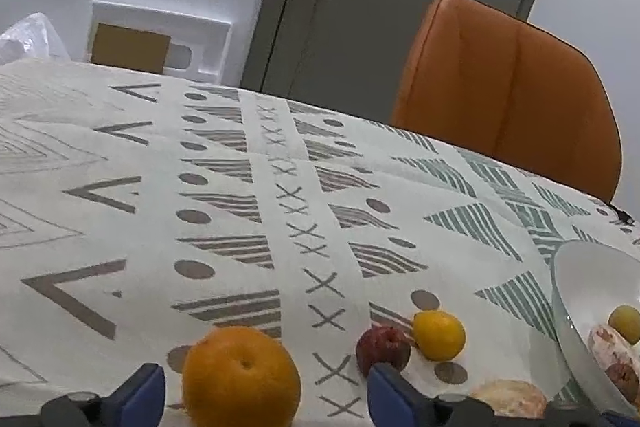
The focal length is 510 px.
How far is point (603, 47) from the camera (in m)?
1.14
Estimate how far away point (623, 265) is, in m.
0.32
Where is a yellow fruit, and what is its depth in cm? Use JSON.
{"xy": [439, 334], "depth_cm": 23.1}
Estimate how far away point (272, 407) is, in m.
0.16
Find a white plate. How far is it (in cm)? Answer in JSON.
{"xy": [596, 278], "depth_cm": 30.6}
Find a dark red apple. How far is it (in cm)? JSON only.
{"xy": [382, 344], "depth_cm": 21.3}
